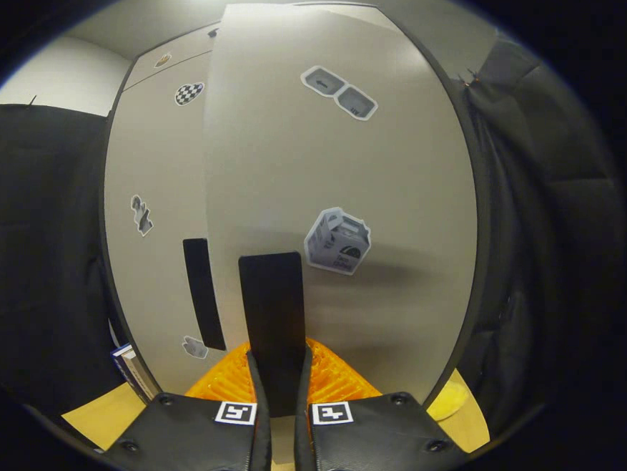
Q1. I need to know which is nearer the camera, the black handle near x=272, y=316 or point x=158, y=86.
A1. black handle near x=272, y=316

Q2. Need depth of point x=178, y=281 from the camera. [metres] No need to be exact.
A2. 0.23

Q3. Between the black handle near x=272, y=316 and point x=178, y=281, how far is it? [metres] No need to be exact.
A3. 0.19

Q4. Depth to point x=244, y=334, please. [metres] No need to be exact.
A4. 0.14

